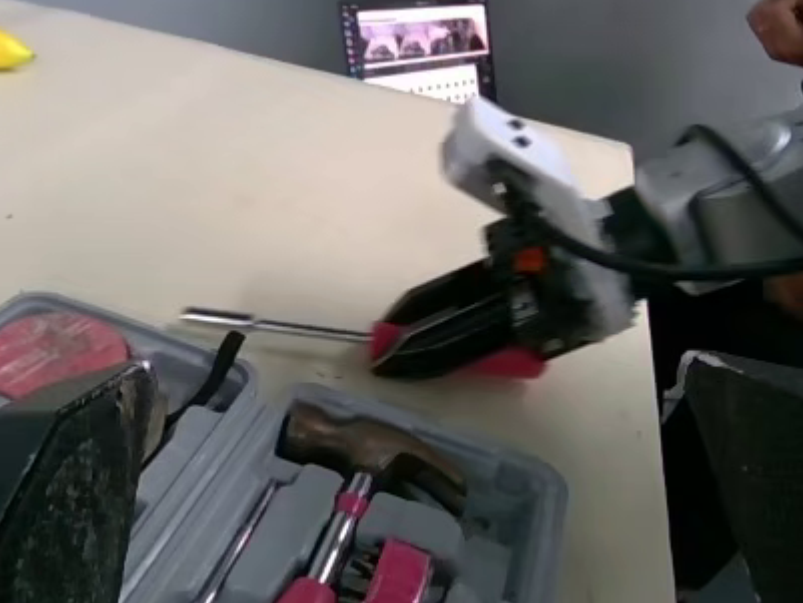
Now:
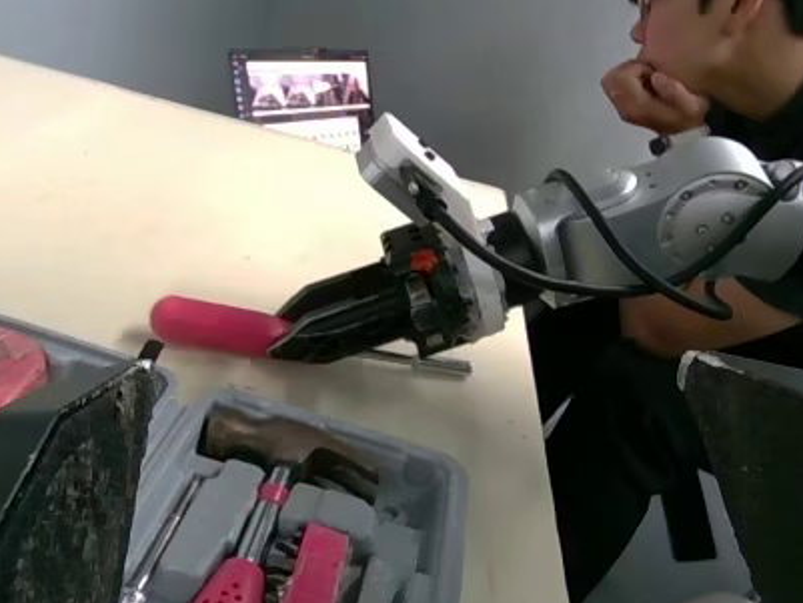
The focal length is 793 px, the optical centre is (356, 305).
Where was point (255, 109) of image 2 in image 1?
[367, 61]
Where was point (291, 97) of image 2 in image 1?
[405, 47]
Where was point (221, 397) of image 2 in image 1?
[302, 393]
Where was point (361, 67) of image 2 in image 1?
[479, 10]
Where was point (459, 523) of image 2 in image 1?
[554, 544]
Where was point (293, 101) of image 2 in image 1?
[407, 51]
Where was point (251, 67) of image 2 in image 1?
[362, 17]
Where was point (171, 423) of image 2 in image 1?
[249, 422]
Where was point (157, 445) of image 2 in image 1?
[233, 447]
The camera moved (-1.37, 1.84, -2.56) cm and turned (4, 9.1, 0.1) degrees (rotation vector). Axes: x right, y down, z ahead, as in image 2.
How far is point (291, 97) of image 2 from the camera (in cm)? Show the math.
Match in image 1: (405, 47)
Lens distortion: small
With the camera's turn undone = (405, 47) rotated by (-4, -9.1, -0.1) degrees = (279, 106)
Shift in x = 279 - 291 = -12 px
Pixels from centre = 279 - 356 = -77 px
Depth = (focal length * move right - pixels from centre * move ahead) / shift = (793 * (-1.37) - (-77) * (-2.56)) / (-12) = (-1086.41 - 197.12) / (-12) = -1283.53 / (-12) = 107.0 cm
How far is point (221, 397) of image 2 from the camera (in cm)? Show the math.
Match in image 1: (302, 393)
Lens distortion: small
With the camera's turn undone = (302, 393) rotated by (-4, -9.1, -0.1) degrees = (172, 453)
Shift in y = 453 - 397 = 56 px
Pixels from centre = 453 - 305 = 148 px
Depth = (focal length * move down - pixels from centre * move ahead) / shift = (793 * 1.84 - 148 * (-2.56)) / 56 = (1459.12 - (-378.88)) / 56 = 1838 / 56 = 32.8 cm
